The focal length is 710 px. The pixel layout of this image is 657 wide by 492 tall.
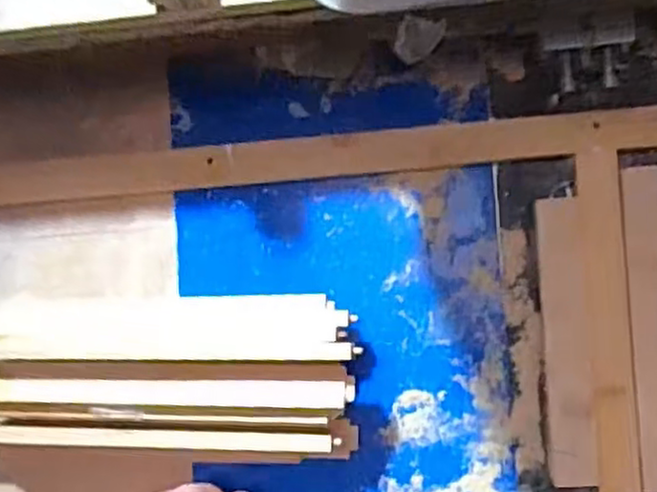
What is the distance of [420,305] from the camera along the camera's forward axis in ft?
1.699

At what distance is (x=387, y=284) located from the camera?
523 mm

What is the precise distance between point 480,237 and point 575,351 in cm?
10.5

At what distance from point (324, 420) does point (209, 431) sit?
0.084 meters

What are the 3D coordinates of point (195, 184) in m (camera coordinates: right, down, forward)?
(-0.098, -0.043, 0.543)

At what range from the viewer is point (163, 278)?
542mm

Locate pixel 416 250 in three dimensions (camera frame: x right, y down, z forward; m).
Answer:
(0.065, 0.005, 0.522)

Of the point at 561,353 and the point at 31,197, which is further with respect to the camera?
the point at 31,197

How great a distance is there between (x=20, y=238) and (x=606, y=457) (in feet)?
1.519

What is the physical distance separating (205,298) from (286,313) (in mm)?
68

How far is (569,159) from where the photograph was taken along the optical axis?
1.663 feet

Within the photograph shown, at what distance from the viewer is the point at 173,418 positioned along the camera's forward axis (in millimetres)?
485

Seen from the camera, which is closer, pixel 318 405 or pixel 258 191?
pixel 318 405

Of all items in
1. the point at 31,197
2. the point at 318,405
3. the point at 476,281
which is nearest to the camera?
the point at 318,405

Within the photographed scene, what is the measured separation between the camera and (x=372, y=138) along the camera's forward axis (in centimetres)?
52.8

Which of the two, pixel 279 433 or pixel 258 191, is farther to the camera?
pixel 258 191

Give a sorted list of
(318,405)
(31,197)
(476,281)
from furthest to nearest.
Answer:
(31,197) > (476,281) > (318,405)

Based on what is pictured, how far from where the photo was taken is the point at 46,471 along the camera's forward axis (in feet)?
1.732

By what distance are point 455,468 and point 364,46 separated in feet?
1.017

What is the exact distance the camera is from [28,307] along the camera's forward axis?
21.08 inches

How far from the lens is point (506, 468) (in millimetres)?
494

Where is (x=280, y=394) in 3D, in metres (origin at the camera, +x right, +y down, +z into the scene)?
(-0.031, 0.100, 0.470)

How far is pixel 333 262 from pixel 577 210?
0.177 metres
